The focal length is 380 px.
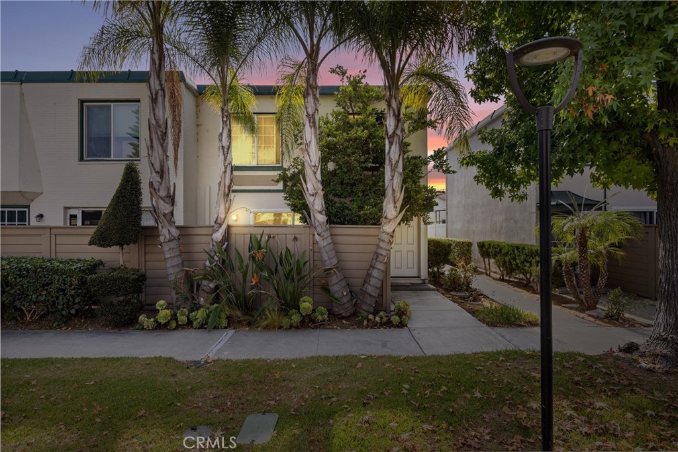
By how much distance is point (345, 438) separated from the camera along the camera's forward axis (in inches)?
134

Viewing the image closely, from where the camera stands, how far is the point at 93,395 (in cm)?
420

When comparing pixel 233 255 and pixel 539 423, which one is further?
pixel 233 255

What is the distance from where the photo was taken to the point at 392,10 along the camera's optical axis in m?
6.35

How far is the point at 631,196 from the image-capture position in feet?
39.3

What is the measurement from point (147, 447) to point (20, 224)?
430 inches

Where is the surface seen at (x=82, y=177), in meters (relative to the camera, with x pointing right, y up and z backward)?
(-7.38, 1.39, -10.95)

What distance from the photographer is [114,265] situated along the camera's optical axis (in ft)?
26.1

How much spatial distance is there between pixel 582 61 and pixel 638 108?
56.6 inches

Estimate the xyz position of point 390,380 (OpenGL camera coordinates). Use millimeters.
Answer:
(607, -1831, -4504)

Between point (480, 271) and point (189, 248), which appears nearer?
point (189, 248)

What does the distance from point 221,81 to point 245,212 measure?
4948 mm

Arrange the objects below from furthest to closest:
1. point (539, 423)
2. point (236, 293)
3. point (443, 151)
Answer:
point (443, 151) > point (236, 293) > point (539, 423)

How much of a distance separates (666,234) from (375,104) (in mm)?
7942

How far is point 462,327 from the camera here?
6973 millimetres

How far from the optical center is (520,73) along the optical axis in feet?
20.8

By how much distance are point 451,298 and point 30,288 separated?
903cm

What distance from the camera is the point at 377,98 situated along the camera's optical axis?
10398 millimetres

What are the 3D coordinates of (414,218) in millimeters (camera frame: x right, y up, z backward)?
(2305, 244, -11688)

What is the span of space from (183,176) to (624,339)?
1078 cm

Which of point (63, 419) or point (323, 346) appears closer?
point (63, 419)

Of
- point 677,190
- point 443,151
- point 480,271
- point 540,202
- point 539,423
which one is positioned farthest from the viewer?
point 480,271

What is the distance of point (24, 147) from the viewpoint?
35.3ft
